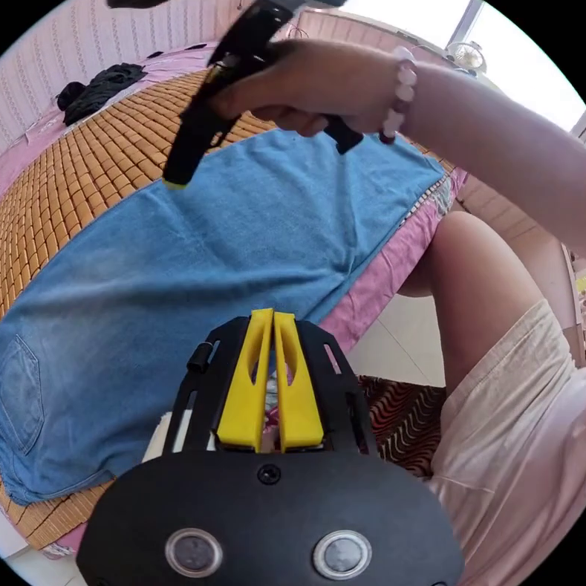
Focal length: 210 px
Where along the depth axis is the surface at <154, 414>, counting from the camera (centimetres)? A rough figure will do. 13 cm
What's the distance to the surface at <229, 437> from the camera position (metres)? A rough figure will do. 0.05 m
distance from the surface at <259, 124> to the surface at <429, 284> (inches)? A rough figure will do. 17 in
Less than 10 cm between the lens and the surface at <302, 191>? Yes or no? no
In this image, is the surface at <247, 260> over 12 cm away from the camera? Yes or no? yes
